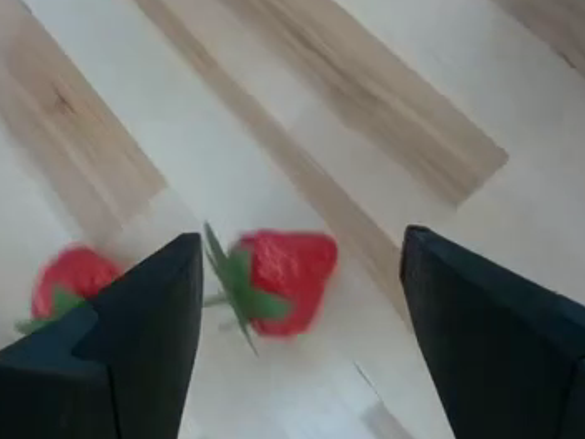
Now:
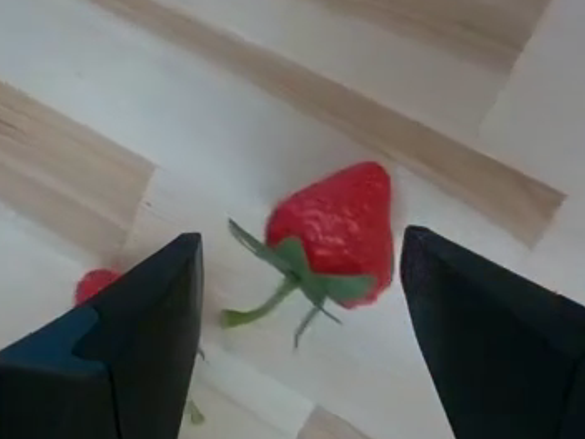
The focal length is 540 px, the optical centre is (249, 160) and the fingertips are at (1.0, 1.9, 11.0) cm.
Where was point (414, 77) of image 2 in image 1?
[384, 188]
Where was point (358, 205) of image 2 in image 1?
[303, 258]
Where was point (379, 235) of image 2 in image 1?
[313, 285]
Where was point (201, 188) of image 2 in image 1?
[194, 214]
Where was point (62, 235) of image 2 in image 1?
[69, 210]
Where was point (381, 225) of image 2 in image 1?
[317, 279]
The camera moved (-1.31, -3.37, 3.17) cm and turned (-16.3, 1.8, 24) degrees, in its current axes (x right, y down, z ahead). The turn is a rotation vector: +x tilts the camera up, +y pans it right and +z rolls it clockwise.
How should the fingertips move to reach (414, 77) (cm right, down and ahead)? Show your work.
Same point in image 1: (384, 188)
Lens distortion: small
Without the rotation = (384, 188) rotated by (16.3, -1.8, -24) degrees = (339, -20)
Disparity in y = -20 - 77 = -97 px
Pixels from centre = -20 - 160 = -180 px
Depth = (focal length · move down - pixels from centre · move ahead) / disparity = (540 · (-3.37) - (-180) · 3.17) / (-97) = (-1819.8 - (-570.6)) / (-97) = -1249.2 / (-97) = 12.9 cm
Right of the camera = (x - centre x) · depth / focal length = (414 - 249) · 12.9 / 540 = 3.9 cm
Down from the camera = (y - centre y) · depth / focal length = (77 - 160) · 12.9 / 540 = -2.0 cm
Offset = (right, down, depth) - fingertips = (3.9, -2.0, 12.9) - (1.0, 1.9, 11.0) = (2.9, -3.9, 1.9) cm
Would the fingertips close on that exact spot? no
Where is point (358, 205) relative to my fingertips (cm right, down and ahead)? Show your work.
Same point in image 1: (303, 258)
Lens distortion: small
Without the rotation = (303, 258) rotated by (16.3, -1.8, -24) degrees = (289, 81)
Disparity in y = 81 - 205 = -124 px
Pixels from centre = 81 - 160 = -79 px
Depth = (focal length · move down - pixels from centre · move ahead) / disparity = (540 · (-3.37) - (-79) · 3.17) / (-124) = (-1819.8 - (-250.43)) / (-124) = -1569.37 / (-124) = 12.7 cm
Right of the camera = (x - centre x) · depth / focal length = (358 - 249) · 12.7 / 540 = 2.6 cm
Down from the camera = (y - centre y) · depth / focal length = (205 - 160) · 12.7 / 540 = 1.1 cm
Offset = (right, down, depth) - fingertips = (2.6, 1.1, 12.7) - (1.0, 1.9, 11.0) = (1.6, -0.8, 1.7) cm
Would the fingertips close on that exact spot? no
